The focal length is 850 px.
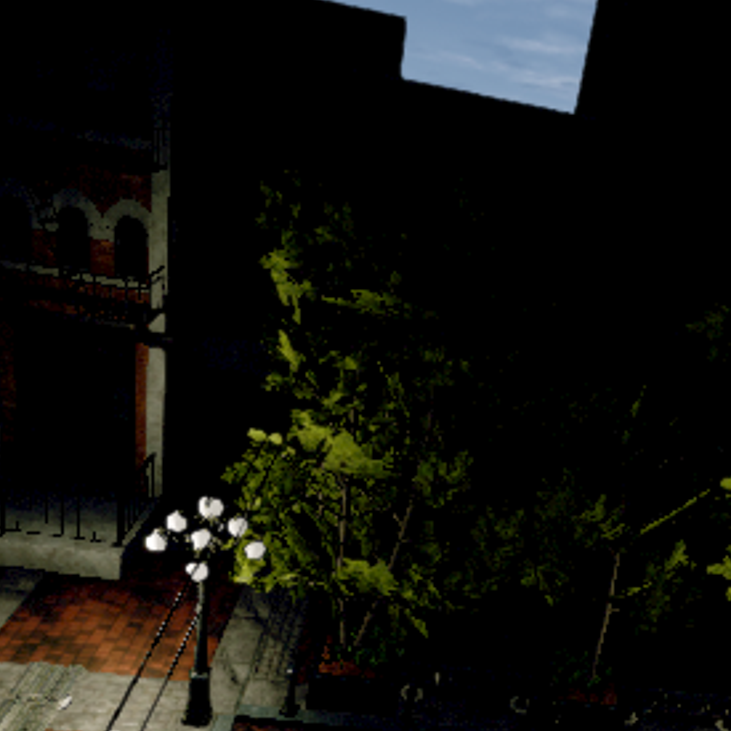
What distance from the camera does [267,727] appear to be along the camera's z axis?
1296 centimetres

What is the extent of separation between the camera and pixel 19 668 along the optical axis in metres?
13.7

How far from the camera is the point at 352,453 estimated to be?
11.0 m

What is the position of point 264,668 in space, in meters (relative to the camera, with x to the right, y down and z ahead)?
(-1.55, 5.01, 14.03)

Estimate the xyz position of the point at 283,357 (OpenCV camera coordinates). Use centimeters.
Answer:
(-101, -4, 1210)

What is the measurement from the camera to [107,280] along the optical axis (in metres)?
16.9

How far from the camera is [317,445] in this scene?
1039 centimetres

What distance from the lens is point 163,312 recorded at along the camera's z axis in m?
16.8

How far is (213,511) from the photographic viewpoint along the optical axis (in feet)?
38.2

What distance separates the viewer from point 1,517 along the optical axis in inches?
639

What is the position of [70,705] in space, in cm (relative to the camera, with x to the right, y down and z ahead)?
(-416, 503, 1299)

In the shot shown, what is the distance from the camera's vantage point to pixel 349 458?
11173mm
